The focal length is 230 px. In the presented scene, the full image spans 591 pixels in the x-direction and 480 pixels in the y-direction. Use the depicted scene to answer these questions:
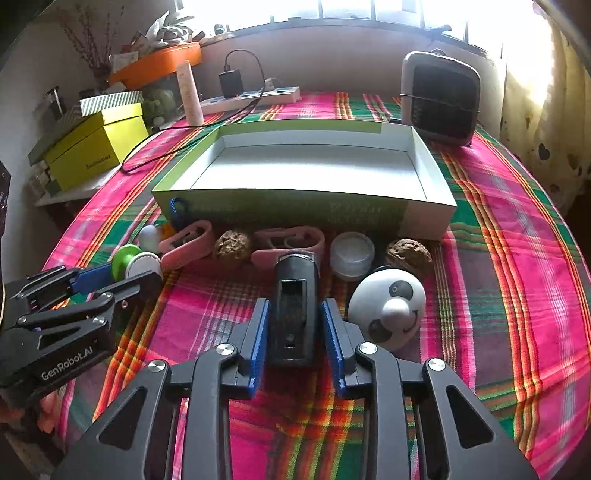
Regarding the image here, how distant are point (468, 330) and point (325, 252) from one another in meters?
0.111

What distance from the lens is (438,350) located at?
101mm

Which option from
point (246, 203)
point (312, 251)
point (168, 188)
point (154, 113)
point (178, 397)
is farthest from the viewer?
point (154, 113)

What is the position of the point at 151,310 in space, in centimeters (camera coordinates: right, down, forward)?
(-10.3, 5.0, 13.5)

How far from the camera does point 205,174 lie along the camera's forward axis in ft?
0.801

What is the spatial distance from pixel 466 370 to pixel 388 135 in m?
0.243

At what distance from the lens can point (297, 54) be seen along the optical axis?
0.476 meters

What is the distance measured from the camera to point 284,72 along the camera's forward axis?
1.704 feet

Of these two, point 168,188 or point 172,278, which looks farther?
point 168,188

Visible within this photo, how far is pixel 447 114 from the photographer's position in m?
0.227

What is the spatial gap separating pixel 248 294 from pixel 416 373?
10.6 cm

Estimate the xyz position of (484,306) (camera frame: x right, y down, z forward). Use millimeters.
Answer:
(129, 44, 112)

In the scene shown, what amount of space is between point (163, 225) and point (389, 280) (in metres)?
0.172

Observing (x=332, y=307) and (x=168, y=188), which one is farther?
(x=168, y=188)

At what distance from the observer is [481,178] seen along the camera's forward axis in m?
0.208

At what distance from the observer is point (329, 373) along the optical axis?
0.338 ft

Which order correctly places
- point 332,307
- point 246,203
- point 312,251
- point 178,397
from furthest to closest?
point 246,203 > point 312,251 > point 332,307 > point 178,397

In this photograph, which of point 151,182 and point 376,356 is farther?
point 151,182

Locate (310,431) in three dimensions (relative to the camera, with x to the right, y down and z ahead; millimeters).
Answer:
(7, 93, 82)

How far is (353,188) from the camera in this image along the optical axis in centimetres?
19.8

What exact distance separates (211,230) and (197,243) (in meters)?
0.015

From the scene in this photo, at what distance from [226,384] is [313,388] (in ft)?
0.184

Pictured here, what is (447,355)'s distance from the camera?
0.320 feet
